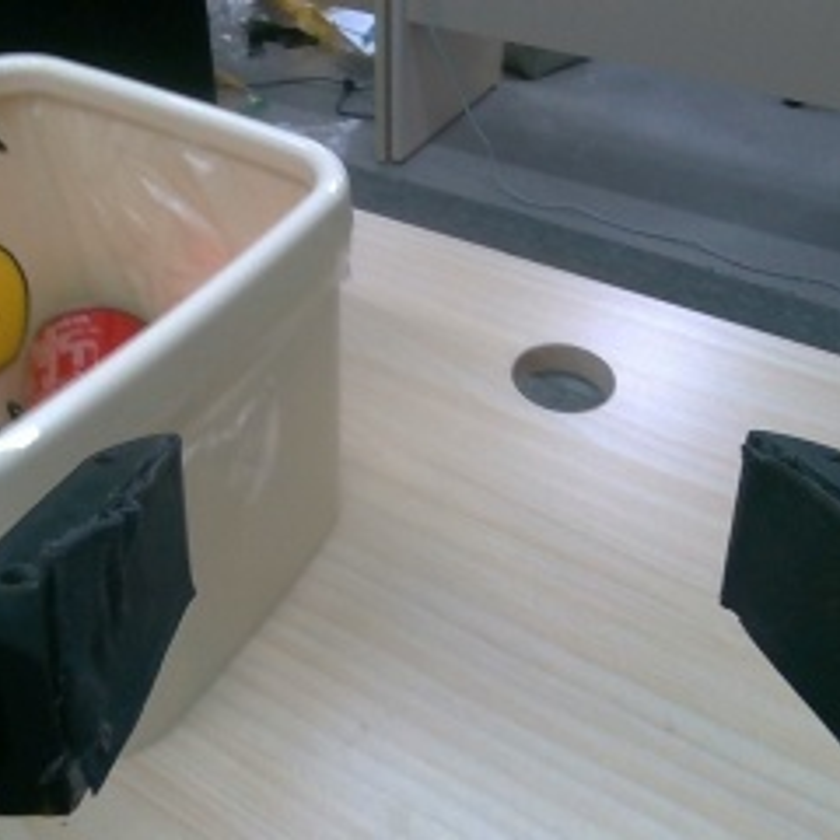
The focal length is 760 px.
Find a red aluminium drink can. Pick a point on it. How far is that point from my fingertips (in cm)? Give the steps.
Where the fingertips would meet: at (447, 464), depth ≈ 11.2 cm
Red aluminium drink can: at (75, 341), depth ≈ 30.2 cm
Ahead = object depth − fingertip depth = 30.2 − 11.2 = 19.0 cm
Right of the fingertips ≈ -13.3 cm
Down from the fingertips ≈ -3.8 cm
Distance = √(ahead² + right² + down²) = √(19.0² + (-13.3)² + (-3.8)²) = 23.5 cm
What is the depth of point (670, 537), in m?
0.31
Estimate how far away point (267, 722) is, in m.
0.26
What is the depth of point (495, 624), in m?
0.28
